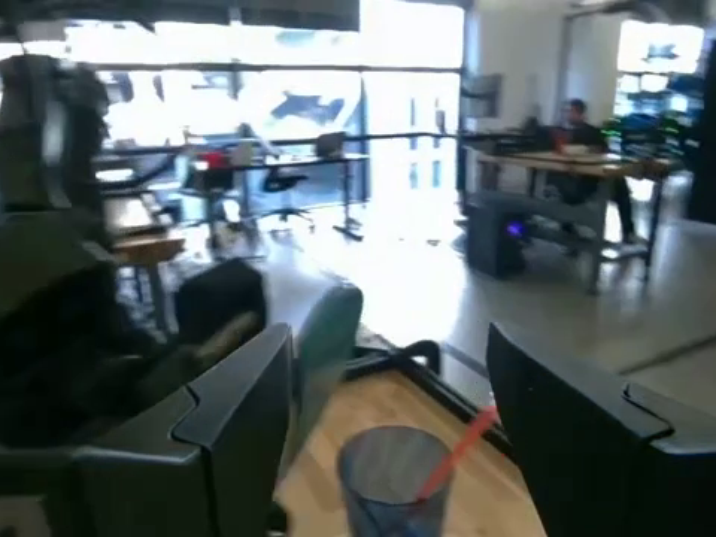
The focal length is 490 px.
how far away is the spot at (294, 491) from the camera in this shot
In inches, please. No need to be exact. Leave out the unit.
20
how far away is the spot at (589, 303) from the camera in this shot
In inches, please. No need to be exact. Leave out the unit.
119
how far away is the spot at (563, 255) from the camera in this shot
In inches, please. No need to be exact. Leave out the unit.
152
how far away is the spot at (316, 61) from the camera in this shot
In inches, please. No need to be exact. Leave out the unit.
174
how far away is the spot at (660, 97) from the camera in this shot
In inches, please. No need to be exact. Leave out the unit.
159
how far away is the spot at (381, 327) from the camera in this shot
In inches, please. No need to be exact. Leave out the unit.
109
